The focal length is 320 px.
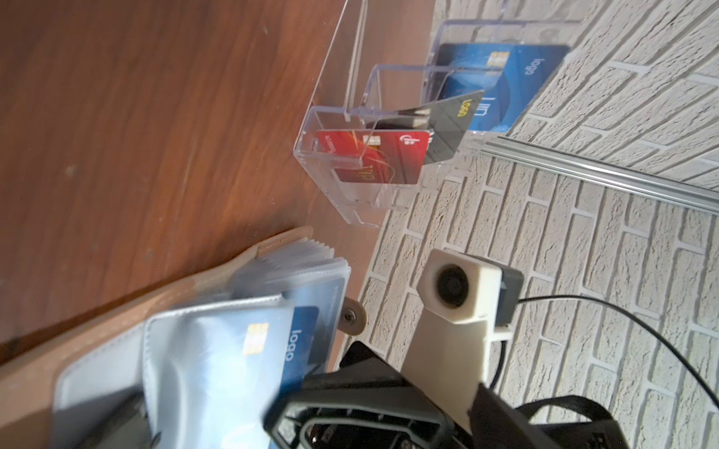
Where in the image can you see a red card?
[374, 153]

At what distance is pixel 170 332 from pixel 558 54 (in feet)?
0.604

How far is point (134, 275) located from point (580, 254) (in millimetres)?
888

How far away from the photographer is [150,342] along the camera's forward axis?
0.084 meters

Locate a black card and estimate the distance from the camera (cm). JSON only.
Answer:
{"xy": [450, 119], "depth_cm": 17.5}

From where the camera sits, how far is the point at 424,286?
197 millimetres

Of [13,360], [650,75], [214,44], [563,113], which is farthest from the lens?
[563,113]

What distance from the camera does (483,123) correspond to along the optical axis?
0.193 meters

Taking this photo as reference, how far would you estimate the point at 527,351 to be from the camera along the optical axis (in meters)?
0.756

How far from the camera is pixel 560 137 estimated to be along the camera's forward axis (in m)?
0.749

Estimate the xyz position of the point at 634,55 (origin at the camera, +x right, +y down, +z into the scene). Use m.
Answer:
(0.380, -0.224, 0.513)

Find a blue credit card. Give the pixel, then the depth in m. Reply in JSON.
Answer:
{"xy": [304, 333], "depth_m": 0.142}

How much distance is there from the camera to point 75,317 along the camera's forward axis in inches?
2.45

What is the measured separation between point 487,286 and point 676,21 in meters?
0.490

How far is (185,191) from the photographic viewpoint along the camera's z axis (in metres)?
0.084

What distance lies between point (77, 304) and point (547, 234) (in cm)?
87.5

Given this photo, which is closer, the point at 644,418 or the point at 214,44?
the point at 214,44

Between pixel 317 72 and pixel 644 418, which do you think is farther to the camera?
pixel 644 418

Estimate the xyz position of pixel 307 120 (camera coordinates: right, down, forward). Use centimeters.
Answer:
(-2.5, -4.5, 14.8)

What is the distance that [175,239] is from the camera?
0.086 m
